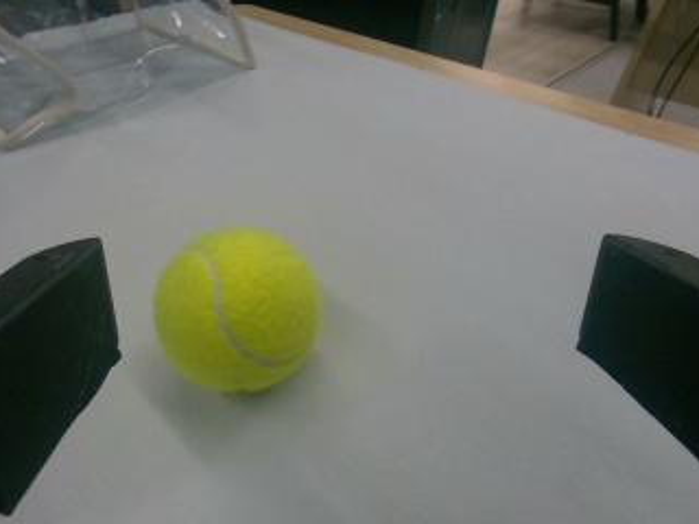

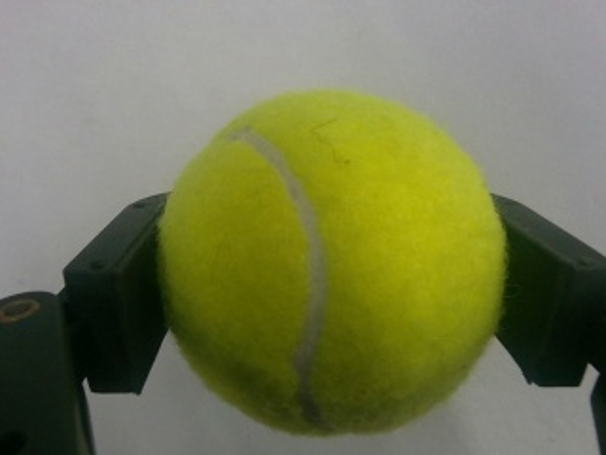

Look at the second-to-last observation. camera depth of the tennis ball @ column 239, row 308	16.2 centimeters
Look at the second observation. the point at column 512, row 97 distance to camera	14.9 centimeters
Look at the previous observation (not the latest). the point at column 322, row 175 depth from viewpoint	33.4 centimeters
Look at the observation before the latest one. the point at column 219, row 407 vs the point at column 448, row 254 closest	The point at column 219, row 407
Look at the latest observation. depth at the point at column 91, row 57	14.8 centimeters
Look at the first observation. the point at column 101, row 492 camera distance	16.6 centimeters
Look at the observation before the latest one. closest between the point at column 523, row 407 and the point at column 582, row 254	The point at column 523, row 407
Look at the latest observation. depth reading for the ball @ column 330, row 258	6.4 centimeters
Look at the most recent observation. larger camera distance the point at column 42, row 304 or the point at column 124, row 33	The point at column 124, row 33
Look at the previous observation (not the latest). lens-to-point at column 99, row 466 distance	17.3 centimeters
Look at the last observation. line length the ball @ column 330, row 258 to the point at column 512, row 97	12.3 centimeters
